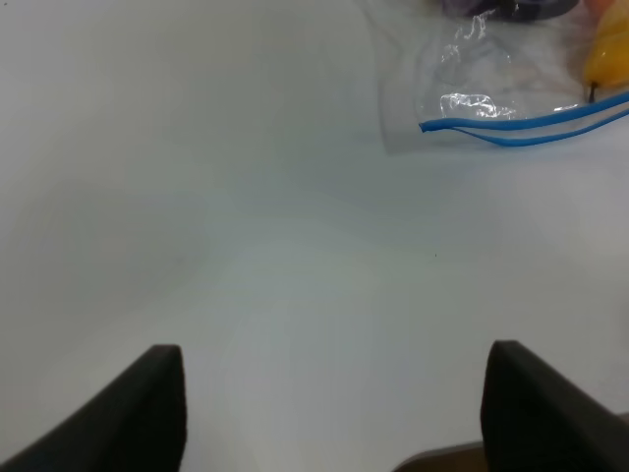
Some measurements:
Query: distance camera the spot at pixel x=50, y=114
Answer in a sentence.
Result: I'd say 47.4 centimetres.
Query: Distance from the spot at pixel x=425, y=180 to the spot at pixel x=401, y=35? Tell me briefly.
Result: Straight line: 16.7 centimetres.
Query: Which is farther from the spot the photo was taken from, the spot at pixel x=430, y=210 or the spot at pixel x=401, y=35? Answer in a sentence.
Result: The spot at pixel x=401, y=35 is further.
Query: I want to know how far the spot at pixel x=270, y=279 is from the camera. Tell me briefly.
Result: About 40.4 centimetres from the camera.
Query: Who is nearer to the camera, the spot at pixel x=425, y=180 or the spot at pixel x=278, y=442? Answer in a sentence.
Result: It looks like the spot at pixel x=278, y=442 is nearer.
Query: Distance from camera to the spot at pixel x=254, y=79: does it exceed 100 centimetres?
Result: No.
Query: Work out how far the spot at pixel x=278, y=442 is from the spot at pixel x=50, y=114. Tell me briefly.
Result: Straight line: 31.3 centimetres.
